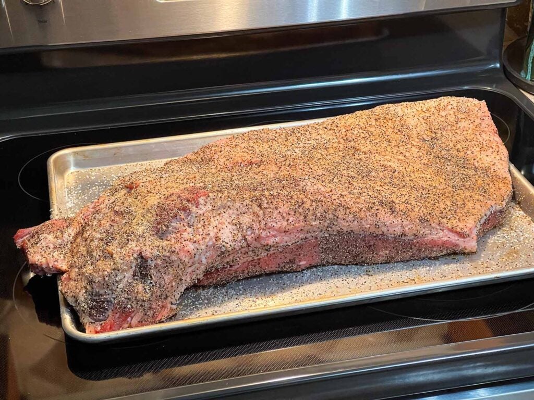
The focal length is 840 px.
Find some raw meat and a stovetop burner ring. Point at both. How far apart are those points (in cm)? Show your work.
Raw meat: at (280, 209), depth ≈ 89.0 cm
Stovetop burner ring: at (36, 158), depth ≈ 106.5 cm
Offset across the image ≈ 31.2 cm
Depth offset = 106.5 - 89.0 = 17.5 cm
Straight-line distance = sqrt(offset across the image^2 + depth offset^2) = sqrt(31.2^2 + 17.5^2) = 35.8 cm
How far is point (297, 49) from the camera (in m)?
1.14
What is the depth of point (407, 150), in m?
0.98
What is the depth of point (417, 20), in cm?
114.5
